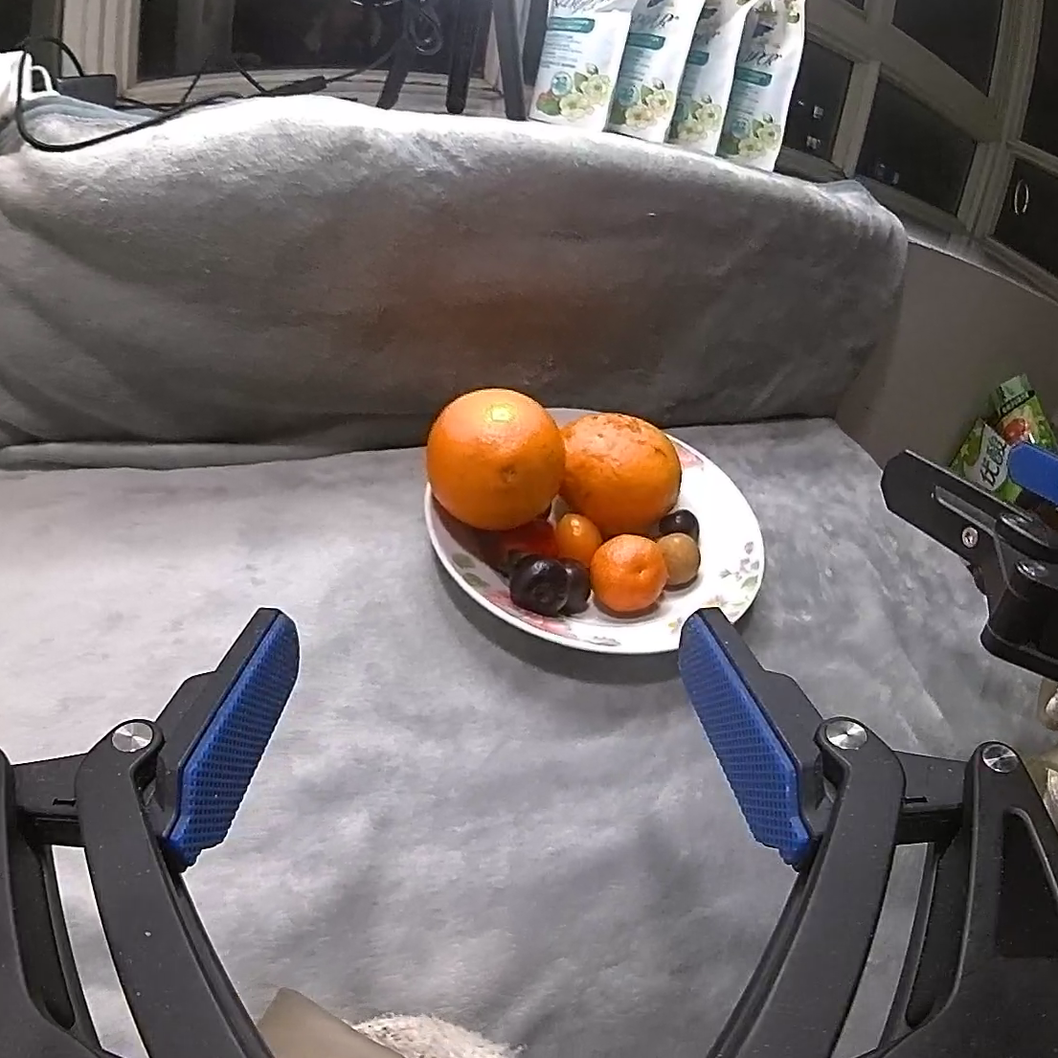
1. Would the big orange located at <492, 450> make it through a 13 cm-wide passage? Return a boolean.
True
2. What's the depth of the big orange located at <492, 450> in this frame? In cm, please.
Around 24.5 cm.
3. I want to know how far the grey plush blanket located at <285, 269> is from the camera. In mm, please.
Around 272 mm.
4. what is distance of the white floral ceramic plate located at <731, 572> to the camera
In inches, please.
Around 11.2 in.
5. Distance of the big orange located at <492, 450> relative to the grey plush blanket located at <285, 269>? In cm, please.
Around 14.1 cm.
